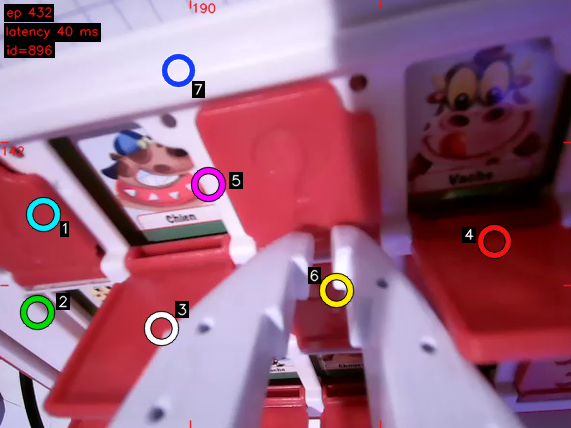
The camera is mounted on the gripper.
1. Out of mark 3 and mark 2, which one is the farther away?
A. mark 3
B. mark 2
B.
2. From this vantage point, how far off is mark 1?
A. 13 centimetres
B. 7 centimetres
B.
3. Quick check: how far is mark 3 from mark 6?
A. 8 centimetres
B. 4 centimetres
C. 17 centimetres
B.
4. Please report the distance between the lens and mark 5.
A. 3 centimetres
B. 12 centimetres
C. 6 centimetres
C.
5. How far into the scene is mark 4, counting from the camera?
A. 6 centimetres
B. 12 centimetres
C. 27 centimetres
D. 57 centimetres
A.
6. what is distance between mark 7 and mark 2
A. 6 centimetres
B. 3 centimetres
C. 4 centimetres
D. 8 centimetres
D.
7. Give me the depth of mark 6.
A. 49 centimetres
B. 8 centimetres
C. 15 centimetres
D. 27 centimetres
B.
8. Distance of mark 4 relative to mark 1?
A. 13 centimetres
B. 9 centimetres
B.
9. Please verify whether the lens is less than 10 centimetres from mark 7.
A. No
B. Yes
B.
